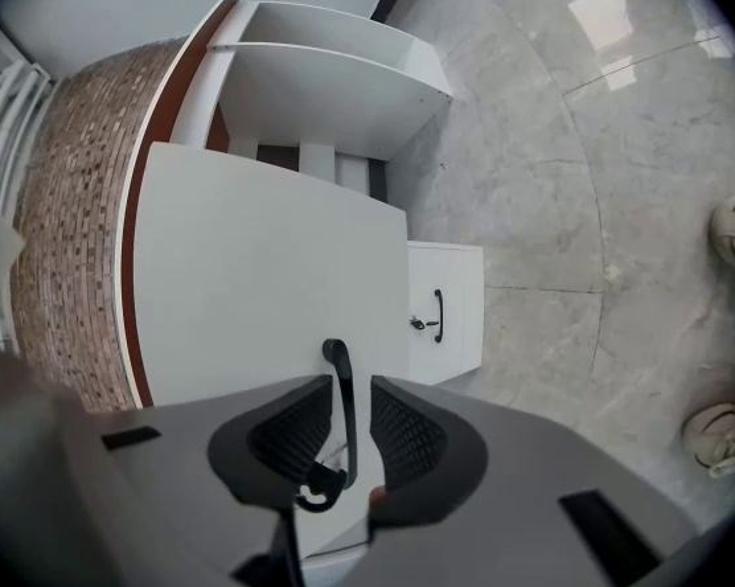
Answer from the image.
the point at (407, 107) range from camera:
52.7 cm
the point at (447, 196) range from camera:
59.0 cm
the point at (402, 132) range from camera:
66.5 cm
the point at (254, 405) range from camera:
6.5 cm
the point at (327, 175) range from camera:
73.1 cm
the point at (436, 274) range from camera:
43.6 cm
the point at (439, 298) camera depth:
42.8 cm
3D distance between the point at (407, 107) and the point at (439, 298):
65.7 cm
